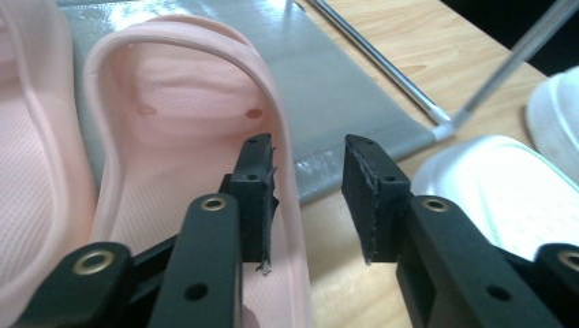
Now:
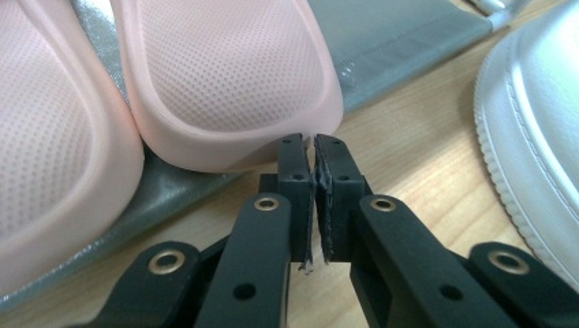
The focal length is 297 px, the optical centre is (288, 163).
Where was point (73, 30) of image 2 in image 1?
[63, 128]
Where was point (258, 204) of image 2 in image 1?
on the gripper
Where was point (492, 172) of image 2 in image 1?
hidden
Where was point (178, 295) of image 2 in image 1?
on the gripper
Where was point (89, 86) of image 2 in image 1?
[61, 180]
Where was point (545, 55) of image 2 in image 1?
[448, 184]
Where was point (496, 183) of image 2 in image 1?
hidden
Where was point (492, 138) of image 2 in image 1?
hidden
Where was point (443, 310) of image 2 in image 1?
on the gripper
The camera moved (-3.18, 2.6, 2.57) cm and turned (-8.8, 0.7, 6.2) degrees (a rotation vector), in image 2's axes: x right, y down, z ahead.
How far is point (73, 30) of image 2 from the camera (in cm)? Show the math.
Same point in image 1: (63, 128)
Lens distortion: small
With the camera's turn undone = (63, 128) rotated by (8.8, -0.7, -6.2) degrees = (47, 106)
Parallax in y = 106 − 30 = 76 px
Pixels from centre = 106 − 163 = -57 px
Depth = (focal length × move down − pixels from centre × move ahead) / parallax = (297 × 2.6 − (-57) × 2.57) / 76 = (772.2 − (-146.49)) / 76 = 918.69 / 76 = 12.1 cm
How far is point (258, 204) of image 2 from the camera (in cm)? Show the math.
Same point in image 1: it moves with the camera, so can't triangulate
Depth by eye ≈ 7.5 cm
